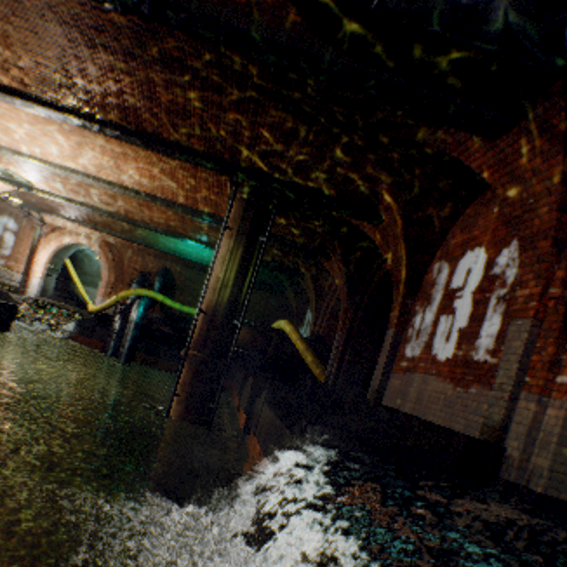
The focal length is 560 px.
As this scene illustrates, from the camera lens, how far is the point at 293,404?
1140cm

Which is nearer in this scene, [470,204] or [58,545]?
[470,204]

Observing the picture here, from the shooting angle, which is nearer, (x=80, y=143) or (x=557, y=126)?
(x=557, y=126)

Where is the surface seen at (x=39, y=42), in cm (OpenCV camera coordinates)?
(-403, -385, 958)

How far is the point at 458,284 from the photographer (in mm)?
9742

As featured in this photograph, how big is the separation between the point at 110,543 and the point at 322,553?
38.5 feet

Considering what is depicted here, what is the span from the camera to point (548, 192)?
674 centimetres

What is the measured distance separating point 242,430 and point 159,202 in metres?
6.95

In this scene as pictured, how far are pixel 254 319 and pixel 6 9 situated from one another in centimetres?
2327

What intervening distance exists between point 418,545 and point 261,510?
130 inches

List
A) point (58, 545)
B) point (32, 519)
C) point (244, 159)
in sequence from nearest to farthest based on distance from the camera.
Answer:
point (244, 159)
point (58, 545)
point (32, 519)

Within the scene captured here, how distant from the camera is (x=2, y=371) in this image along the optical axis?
27.0 metres

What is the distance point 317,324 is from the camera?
21.4 m

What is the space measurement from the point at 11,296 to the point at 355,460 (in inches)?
1023

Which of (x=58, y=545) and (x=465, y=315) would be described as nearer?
(x=465, y=315)

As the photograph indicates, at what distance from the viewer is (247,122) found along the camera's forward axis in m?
10.2

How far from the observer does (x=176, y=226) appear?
2072cm

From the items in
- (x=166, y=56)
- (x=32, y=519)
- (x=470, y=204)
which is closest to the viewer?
(x=166, y=56)

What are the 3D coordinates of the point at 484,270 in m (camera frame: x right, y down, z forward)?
(3.09, -0.12, 8.94)

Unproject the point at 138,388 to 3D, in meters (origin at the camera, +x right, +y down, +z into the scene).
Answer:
(-7.50, 5.53, 27.72)

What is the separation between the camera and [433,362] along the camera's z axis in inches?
376

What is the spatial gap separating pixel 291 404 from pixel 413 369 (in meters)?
2.63

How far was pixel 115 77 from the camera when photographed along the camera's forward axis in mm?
9963
